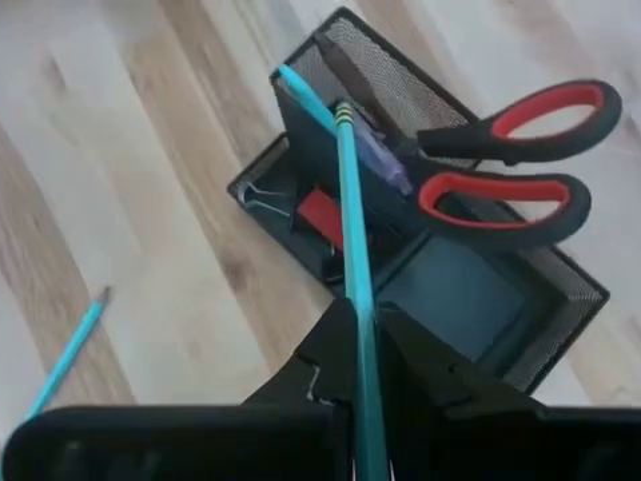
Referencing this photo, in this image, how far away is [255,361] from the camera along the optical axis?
0.283m

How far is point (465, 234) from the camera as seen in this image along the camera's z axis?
0.160 m

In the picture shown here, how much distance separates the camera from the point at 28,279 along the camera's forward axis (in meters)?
0.294

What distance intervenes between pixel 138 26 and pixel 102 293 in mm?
199

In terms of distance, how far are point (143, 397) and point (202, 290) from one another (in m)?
0.078

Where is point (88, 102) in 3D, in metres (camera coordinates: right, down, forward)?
(-0.169, -0.101, 0.314)

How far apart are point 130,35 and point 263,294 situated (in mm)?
218

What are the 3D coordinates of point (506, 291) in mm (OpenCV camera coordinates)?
(124, 34, 285)

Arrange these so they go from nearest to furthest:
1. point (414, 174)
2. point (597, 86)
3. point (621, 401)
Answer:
point (597, 86)
point (414, 174)
point (621, 401)

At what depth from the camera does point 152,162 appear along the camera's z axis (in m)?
0.306

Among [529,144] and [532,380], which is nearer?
[529,144]

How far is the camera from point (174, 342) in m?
0.286

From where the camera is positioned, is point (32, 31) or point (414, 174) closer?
point (414, 174)

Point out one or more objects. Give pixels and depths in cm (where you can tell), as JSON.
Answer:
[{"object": "teal pencil", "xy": [349, 201], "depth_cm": 14.4}, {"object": "black mesh organizer", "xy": [429, 254]}]

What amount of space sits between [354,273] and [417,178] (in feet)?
0.303

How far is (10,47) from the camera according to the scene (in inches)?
12.67

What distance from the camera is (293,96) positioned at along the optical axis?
0.668 feet

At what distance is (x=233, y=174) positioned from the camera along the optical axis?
30.4cm
